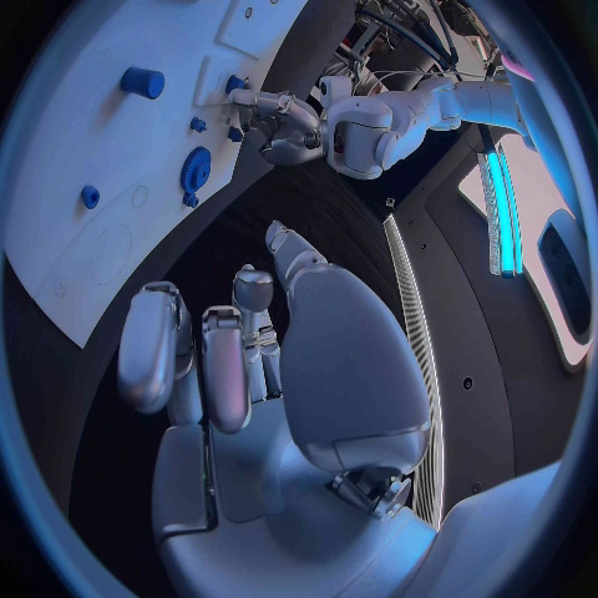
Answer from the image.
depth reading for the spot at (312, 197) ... 1.30 metres.
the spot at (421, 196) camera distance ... 1.97 metres.
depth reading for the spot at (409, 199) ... 2.20 metres.
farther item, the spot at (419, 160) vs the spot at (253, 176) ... The spot at (419, 160).
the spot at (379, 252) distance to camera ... 1.77 metres.
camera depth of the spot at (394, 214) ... 2.43 metres.
